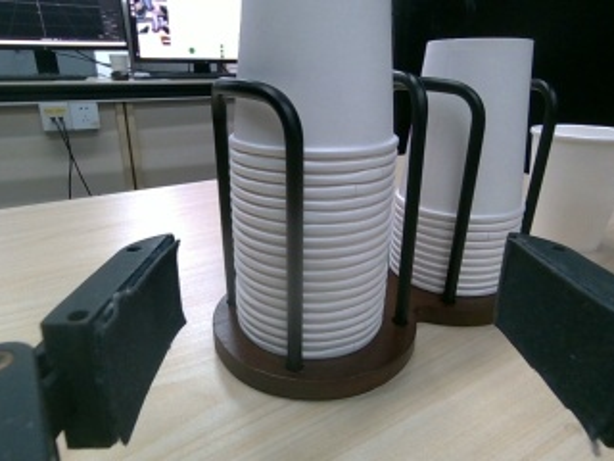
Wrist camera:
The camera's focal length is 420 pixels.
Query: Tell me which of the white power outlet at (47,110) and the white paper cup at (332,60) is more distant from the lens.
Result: white power outlet
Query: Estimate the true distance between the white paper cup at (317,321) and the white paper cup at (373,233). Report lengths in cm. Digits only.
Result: 4.6
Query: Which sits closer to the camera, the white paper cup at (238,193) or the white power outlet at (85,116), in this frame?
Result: white paper cup
